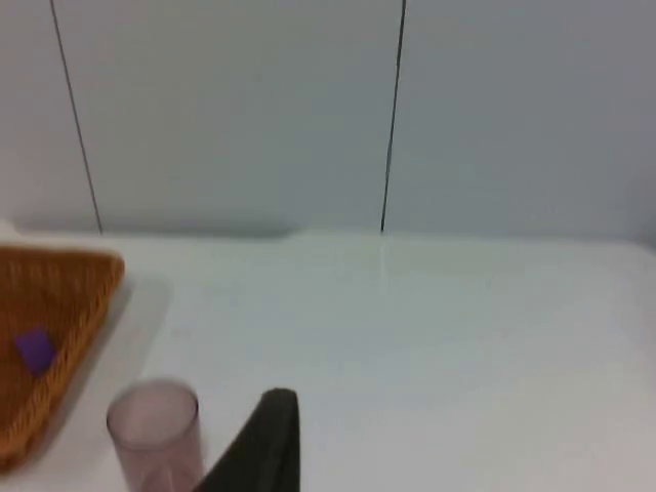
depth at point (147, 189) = 86.0 cm
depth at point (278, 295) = 76.8 cm
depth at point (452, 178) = 83.9 cm
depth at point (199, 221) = 89.1 cm
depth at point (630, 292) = 79.8 cm
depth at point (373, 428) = 59.6 cm
